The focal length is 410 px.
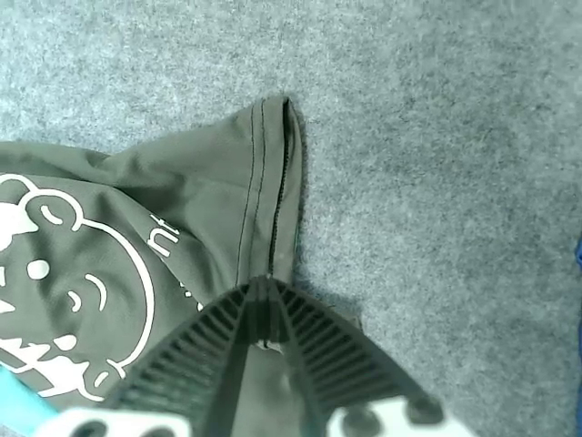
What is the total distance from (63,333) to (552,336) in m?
0.27

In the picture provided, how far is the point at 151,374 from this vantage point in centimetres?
9.0

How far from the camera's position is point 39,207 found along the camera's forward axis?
0.20 metres

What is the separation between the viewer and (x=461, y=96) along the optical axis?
0.757ft

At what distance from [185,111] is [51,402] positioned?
18.2 cm

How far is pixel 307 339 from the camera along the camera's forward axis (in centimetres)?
10.1

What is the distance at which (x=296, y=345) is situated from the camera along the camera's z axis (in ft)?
0.33

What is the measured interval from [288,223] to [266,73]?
3.44 inches

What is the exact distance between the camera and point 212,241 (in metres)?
0.22

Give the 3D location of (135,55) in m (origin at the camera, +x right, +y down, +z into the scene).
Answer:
(-0.090, -0.096, 0.240)

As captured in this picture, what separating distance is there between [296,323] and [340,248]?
0.14 meters

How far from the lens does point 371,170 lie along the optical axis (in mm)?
237

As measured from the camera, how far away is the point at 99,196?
21.2cm

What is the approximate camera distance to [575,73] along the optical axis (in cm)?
22.6

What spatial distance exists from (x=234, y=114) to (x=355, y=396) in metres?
0.18

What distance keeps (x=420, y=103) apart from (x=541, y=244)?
4.16 inches

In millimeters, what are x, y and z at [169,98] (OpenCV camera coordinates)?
(-71, -71, 241)

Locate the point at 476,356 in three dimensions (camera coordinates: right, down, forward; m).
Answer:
(0.110, 0.081, 0.243)
